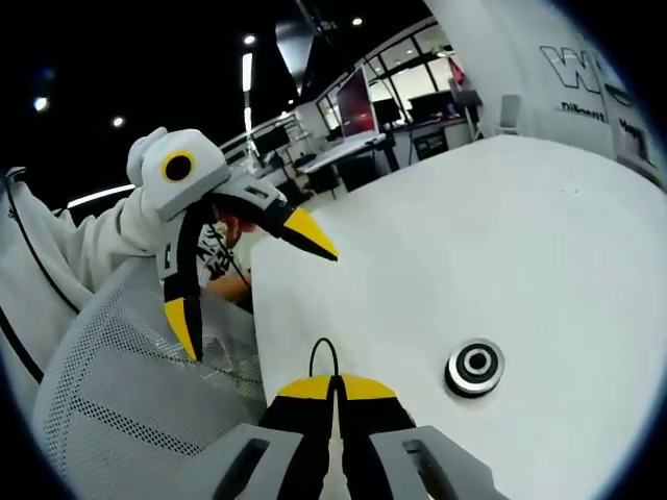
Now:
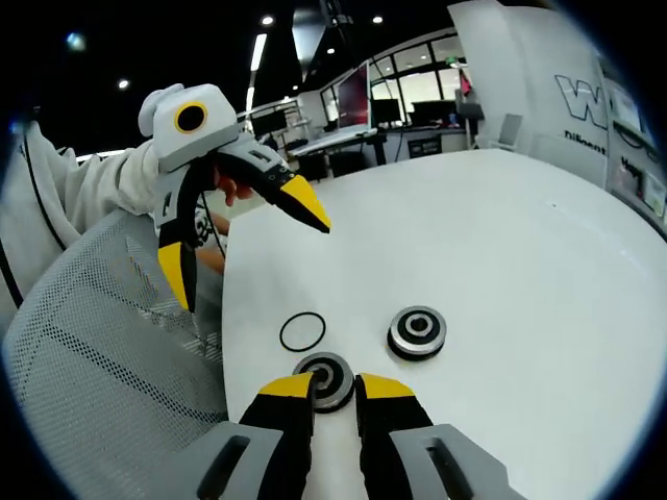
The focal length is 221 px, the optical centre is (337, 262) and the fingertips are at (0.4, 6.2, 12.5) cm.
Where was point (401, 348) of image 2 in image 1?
[460, 387]
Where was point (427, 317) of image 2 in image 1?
[485, 351]
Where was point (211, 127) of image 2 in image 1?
[200, 173]
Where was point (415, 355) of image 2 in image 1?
[473, 394]
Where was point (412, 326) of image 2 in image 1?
[471, 364]
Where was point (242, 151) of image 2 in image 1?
[238, 189]
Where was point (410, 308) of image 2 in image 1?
[465, 343]
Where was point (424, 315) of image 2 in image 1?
[482, 349]
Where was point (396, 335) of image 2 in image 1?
[454, 374]
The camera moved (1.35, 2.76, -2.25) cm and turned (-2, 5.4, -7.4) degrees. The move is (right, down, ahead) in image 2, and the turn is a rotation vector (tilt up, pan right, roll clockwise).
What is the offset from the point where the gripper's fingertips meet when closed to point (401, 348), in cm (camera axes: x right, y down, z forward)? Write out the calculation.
In image 1: (460, 387)
Lens distortion: too large to triangulate
Depth by eye: about 14.2 cm
Right of the camera: about 4.5 cm
Down from the camera: about 6.0 cm
Offset = (right, down, depth) - fingertips = (4.5, 6.0, 14.2) - (0.4, 6.2, 12.5) = (4.1, -0.2, 1.7) cm
Would closing now pinch that exact spot? no
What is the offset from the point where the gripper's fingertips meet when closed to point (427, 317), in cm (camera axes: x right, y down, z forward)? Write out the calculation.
In image 1: (485, 351)
Lens distortion: too large to triangulate
Depth by eye: about 15.0 cm
Right of the camera: about 6.7 cm
Down from the camera: about 4.0 cm
Offset = (right, down, depth) - fingertips = (6.7, 4.0, 15.0) - (0.4, 6.2, 12.5) = (6.3, -2.2, 2.5) cm
Would closing now pinch that exact spot? no
